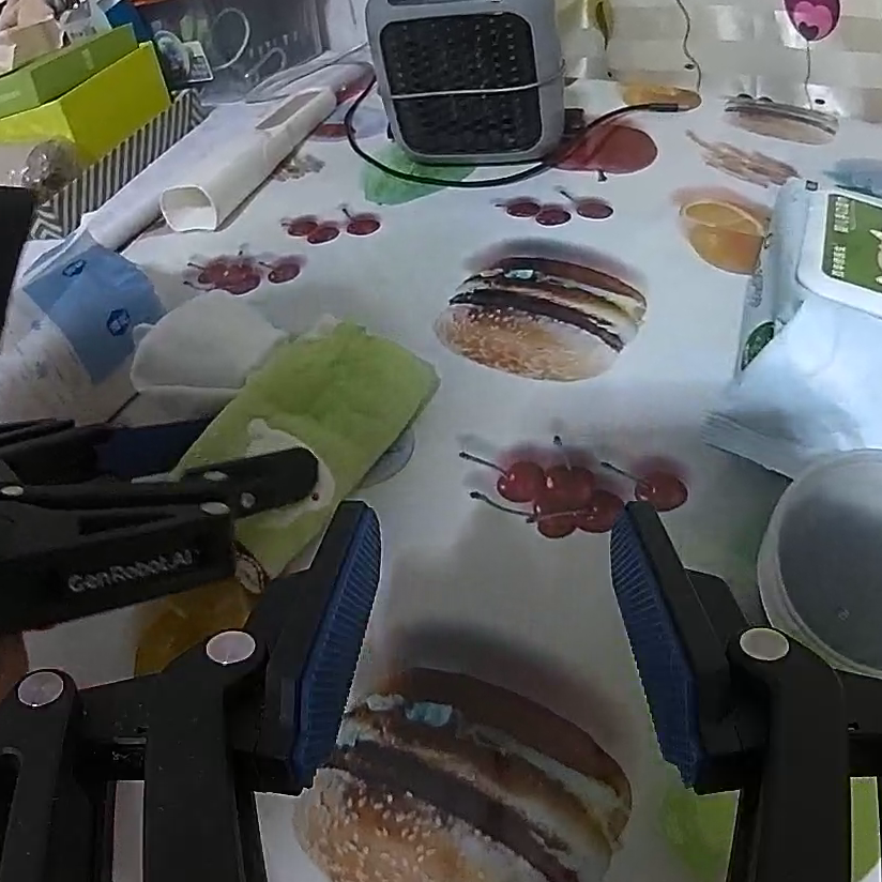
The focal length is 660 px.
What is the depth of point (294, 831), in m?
0.152
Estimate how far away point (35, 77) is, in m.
0.446
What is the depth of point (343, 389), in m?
0.248
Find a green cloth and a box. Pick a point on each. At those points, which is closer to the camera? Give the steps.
Green cloth: pixel (341, 392), depth: about 24.7 cm
Box: pixel (56, 73), depth: about 46.6 cm
Comparison: 24.7 < 46.6
Closer to the camera: green cloth
